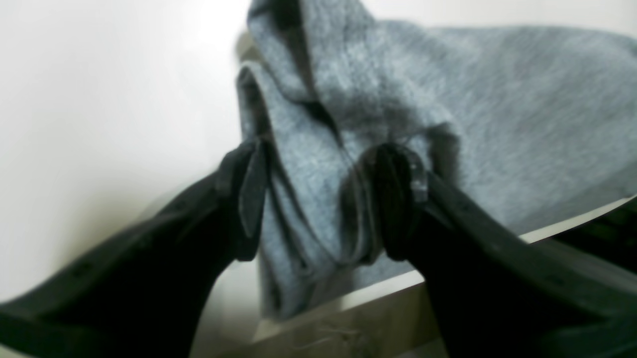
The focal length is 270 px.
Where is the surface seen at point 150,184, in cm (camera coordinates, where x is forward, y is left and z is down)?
(10.5, 6.8, 0.1)

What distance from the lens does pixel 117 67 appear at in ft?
0.303

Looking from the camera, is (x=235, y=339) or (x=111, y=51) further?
(x=235, y=339)

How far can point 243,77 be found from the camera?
0.105 m

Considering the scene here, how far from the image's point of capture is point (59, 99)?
89 millimetres

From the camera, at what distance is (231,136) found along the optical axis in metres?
0.110

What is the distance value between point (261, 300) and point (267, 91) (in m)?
0.102

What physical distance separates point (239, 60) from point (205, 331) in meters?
0.127

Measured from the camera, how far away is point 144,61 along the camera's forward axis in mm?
95

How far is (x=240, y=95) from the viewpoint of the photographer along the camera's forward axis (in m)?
0.107

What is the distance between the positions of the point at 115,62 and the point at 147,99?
15 mm

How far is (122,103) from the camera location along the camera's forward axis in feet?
0.313

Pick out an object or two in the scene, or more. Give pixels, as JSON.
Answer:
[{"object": "t-shirt", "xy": [498, 99]}]

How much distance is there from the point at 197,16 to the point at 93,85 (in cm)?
4.3

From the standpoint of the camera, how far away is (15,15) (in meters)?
0.080

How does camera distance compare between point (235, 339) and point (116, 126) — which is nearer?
point (116, 126)

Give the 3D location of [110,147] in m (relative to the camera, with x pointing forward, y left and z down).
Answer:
(0.098, 0.078, -0.013)

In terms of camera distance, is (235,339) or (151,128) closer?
(151,128)
